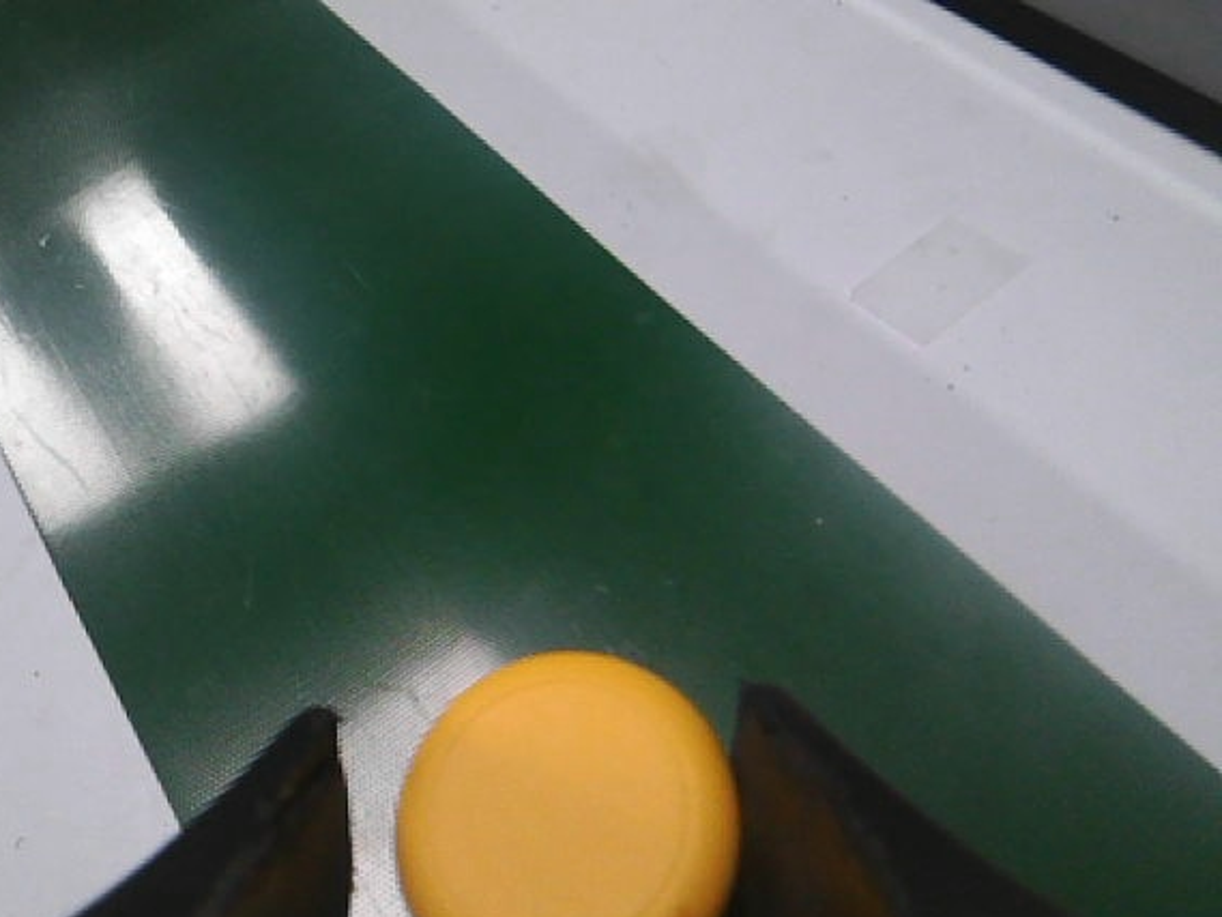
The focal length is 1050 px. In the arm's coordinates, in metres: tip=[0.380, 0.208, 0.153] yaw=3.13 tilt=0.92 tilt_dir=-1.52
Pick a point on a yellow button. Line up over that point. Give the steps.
Yellow button: pixel (570, 814)
Where the gripper would land: (555, 781)
Offset right in the image ≈ 0.001 m
Offset up in the image ≈ -0.004 m
Image right, in the arm's axes = (cos(yaw), sin(yaw)) = (cos(3.13), sin(3.13)) = (-1.000, 0.012)
Image up, in the arm's axes = (-sin(yaw), cos(yaw)) = (-0.012, -1.000)
Move = offset right × image right + offset up × image up = 0.001 × (-1.000, 0.012) + (-0.004) × (-0.012, -1.000) = (-0.001, 0.004) m
Goal = tip + move = (0.380, 0.208) + (-0.001, 0.004) = (0.379, 0.212) m
Length of the move = √((-0.001)² + 0.004²) = 0.004 m
Lined up to begin with (within 0.02 m)? 0.004 < 0.02, so yes
